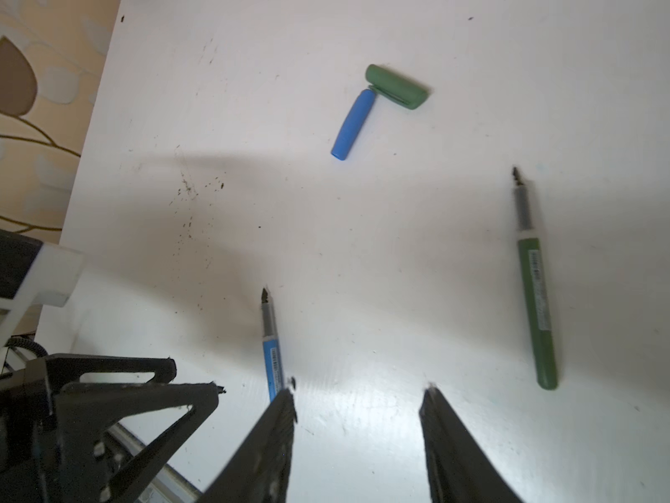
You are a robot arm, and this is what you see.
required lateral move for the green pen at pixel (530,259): right
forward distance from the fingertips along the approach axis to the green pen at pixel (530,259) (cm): 8.2
